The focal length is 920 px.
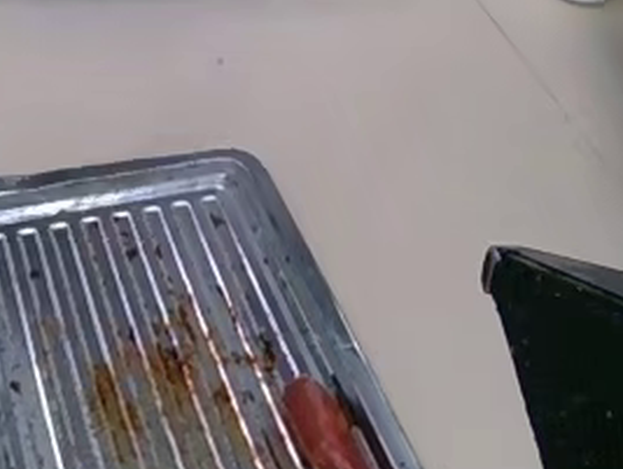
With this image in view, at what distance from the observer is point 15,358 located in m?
0.297

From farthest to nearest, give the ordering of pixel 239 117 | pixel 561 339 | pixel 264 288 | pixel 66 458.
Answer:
1. pixel 239 117
2. pixel 264 288
3. pixel 66 458
4. pixel 561 339

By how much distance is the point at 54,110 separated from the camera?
37.7 centimetres

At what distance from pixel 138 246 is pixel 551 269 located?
25.5 centimetres

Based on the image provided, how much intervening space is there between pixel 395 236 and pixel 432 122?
6.9cm

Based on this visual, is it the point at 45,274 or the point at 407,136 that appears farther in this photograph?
the point at 407,136

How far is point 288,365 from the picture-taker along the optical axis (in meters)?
0.316

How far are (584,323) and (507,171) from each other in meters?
0.310

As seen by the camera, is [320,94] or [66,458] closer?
[66,458]

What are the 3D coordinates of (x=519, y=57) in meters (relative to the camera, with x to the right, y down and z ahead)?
(0.093, -0.081, 0.440)

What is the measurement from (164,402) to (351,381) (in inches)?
2.45

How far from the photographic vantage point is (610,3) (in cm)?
47.2

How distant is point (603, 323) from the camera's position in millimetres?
86

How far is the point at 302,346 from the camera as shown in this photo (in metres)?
0.321

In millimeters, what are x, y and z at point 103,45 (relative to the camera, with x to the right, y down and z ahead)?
(-94, -86, 408)

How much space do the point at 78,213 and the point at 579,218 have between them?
0.638 feet

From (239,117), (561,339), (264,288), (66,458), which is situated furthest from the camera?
(239,117)

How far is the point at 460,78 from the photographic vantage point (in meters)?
0.427

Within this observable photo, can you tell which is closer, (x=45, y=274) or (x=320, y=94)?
(x=45, y=274)

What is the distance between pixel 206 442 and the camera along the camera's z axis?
29.3cm

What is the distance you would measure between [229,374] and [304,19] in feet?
0.653

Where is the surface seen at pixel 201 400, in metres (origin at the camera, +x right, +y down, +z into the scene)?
(-0.036, 0.054, 0.302)

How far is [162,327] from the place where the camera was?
31.6cm
